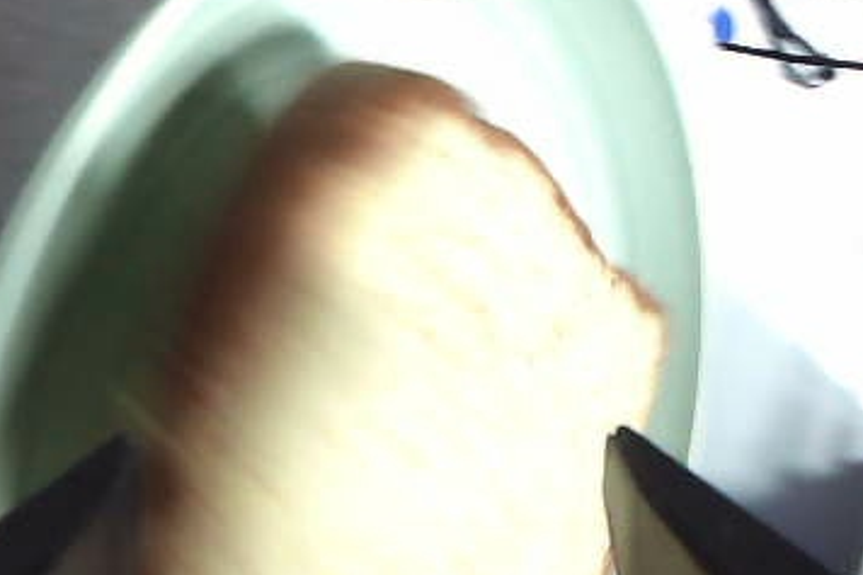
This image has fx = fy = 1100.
the on-screen vertical direction for getting the bread @ (415, 348) to the plate @ (549, 44) is up
Compared with the bread @ (415, 348), the plate @ (549, 44) is, in distance from the camera, farther.
With respect to the plate @ (549, 44), the fingertips show up on the left side of the frame.
Horizontal move in the image needed to bring the plate @ (549, 44) to the bread @ (415, 348): left.
